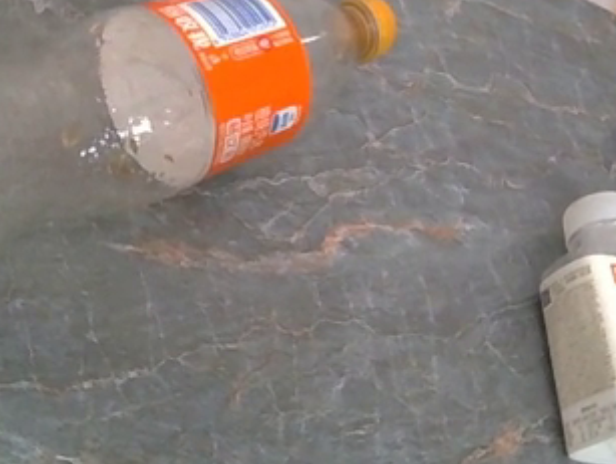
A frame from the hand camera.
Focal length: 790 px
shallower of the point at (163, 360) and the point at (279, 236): The point at (163, 360)
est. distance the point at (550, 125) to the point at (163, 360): 28.3 centimeters
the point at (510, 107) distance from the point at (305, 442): 24.4 centimeters
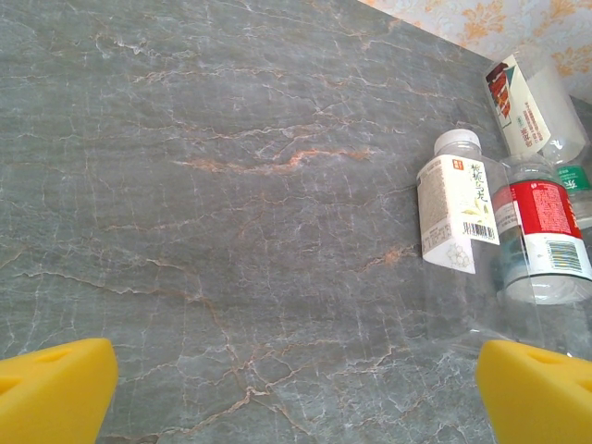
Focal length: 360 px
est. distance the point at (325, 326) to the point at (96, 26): 30.5 centimeters
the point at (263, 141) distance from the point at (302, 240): 9.2 centimeters
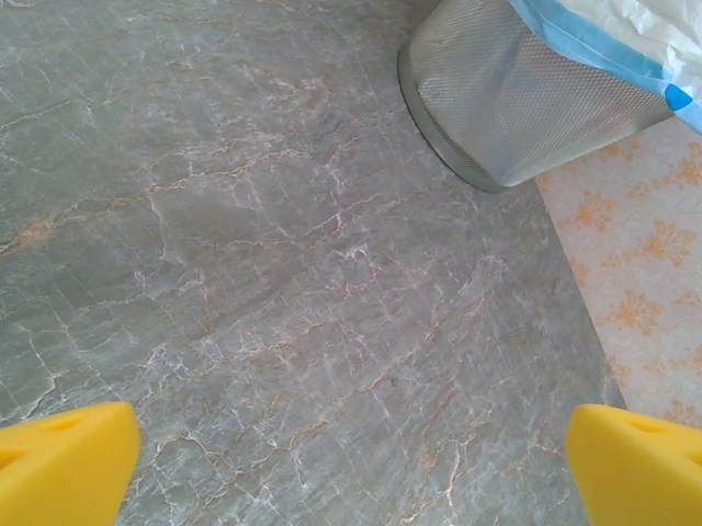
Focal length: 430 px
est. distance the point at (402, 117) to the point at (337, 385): 28.2 centimeters
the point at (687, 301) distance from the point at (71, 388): 61.7 centimeters
